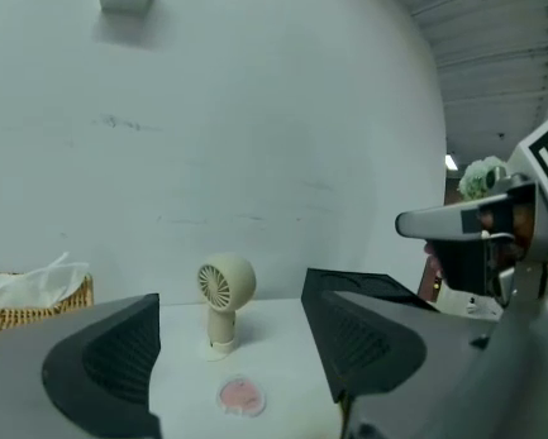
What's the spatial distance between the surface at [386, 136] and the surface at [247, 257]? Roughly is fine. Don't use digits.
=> Sixty-six centimetres.
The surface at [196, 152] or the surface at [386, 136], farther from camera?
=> The surface at [386, 136].
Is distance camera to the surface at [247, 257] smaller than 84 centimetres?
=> Yes.
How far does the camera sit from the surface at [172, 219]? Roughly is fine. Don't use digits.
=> Thirty centimetres.
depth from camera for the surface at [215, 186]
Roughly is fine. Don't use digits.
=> Thirty-three centimetres.
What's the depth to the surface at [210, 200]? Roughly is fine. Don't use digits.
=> Thirty-three centimetres.
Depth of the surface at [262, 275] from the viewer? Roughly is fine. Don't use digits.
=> Forty-two centimetres.
